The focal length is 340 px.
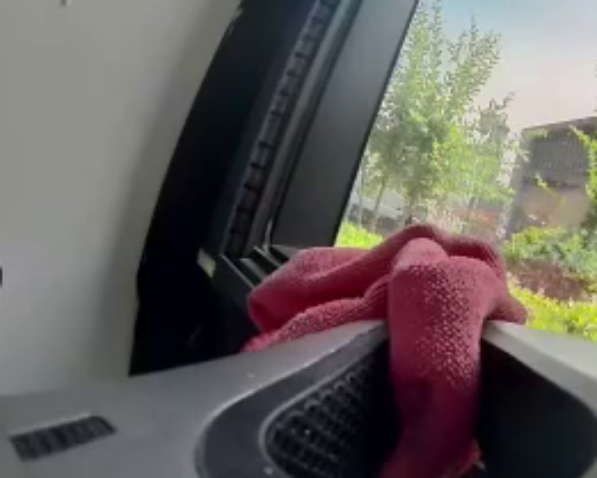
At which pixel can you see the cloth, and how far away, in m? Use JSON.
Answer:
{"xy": [412, 325], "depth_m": 0.086}

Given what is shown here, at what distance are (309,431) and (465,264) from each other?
0.058 meters

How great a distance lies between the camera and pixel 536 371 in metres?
0.063

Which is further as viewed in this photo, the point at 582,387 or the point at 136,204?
the point at 136,204

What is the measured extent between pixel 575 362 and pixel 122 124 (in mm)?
260

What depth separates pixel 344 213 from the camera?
27.9cm

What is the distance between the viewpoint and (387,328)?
103 millimetres

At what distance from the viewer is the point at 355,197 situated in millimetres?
292

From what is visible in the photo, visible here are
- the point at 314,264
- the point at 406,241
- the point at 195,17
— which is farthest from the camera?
the point at 195,17

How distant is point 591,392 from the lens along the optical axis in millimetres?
50

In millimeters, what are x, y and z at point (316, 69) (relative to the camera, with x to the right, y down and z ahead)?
(7, -115, 226)

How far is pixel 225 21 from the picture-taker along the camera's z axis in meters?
0.228

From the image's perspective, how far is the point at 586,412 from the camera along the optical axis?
0.048 meters

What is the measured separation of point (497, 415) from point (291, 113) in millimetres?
208

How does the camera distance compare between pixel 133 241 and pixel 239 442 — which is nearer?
pixel 239 442

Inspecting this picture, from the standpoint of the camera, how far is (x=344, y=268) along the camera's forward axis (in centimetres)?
13.4

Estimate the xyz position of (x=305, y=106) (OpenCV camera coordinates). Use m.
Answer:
(0.001, -0.091, 0.235)

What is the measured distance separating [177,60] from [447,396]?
0.245m
